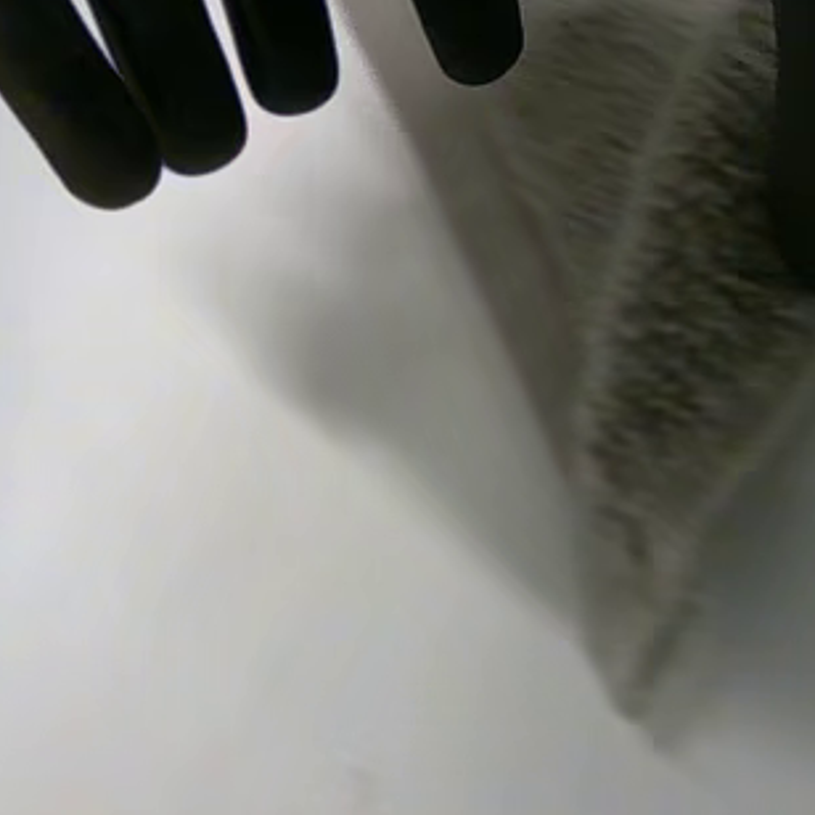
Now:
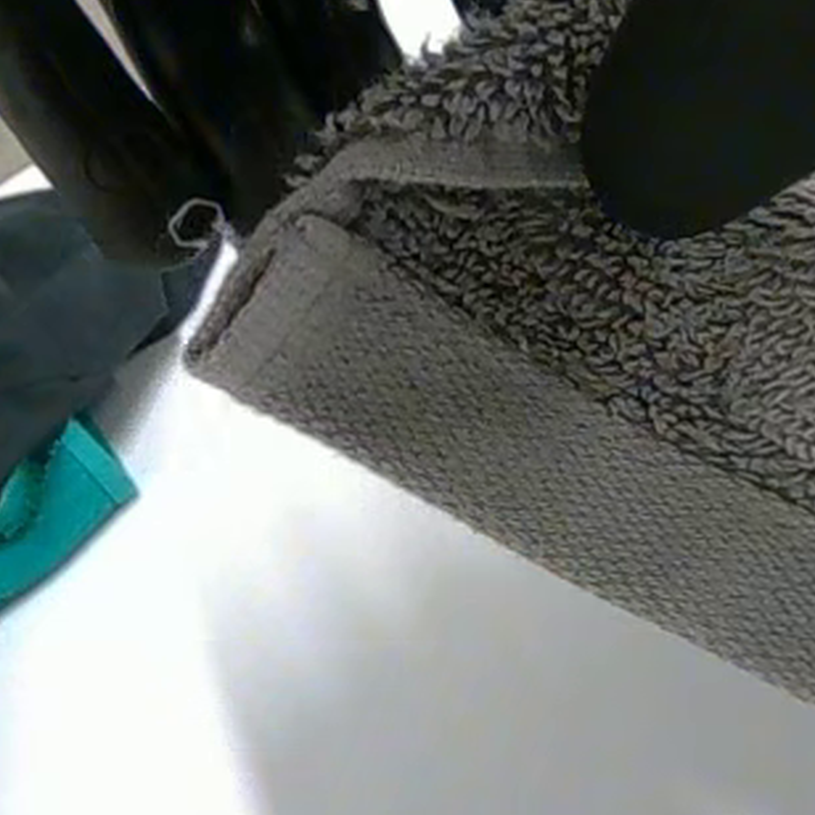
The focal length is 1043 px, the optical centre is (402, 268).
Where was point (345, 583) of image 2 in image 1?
[59, 424]
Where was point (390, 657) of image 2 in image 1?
[103, 471]
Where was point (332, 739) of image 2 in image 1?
[66, 572]
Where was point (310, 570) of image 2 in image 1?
[30, 428]
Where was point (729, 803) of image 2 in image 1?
[393, 447]
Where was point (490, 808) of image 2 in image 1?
[201, 563]
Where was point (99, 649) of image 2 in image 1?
out of view
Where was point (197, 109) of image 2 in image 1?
moved
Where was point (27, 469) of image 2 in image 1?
out of view
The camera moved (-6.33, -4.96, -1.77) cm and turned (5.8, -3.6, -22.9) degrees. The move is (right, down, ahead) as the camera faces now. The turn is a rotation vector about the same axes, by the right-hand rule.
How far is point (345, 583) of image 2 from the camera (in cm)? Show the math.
Same point in image 1: (59, 424)
Lens distortion: small
With the camera's turn undone = (59, 424) rotated by (-5.8, 3.6, 22.9) degrees = (71, 393)
Shift in x = 71 - 345 = -274 px
Pixels from centre = 71 - 402 = -331 px
Depth = (focal length * move right - pixels from centre * move ahead) / shift = (1043 * (-6.33) - (-331) * (-1.77)) / (-274) = (-6602.19 - 585.87) / (-274) = -7188.06 / (-274) = 26.2 cm
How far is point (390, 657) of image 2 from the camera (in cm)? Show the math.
Same point in image 1: (103, 471)
Lens distortion: small
With the camera's turn undone = (103, 471) rotated by (-5.8, 3.6, 22.9) degrees = (90, 454)
Shift in x = 90 - 390 = -300 px
Pixels from centre = 90 - 402 = -312 px
Depth = (focal length * move right - pixels from centre * move ahead) / shift = (1043 * (-6.33) - (-312) * (-1.77)) / (-300) = (-6602.19 - 552.24) / (-300) = -7154.43 / (-300) = 23.8 cm
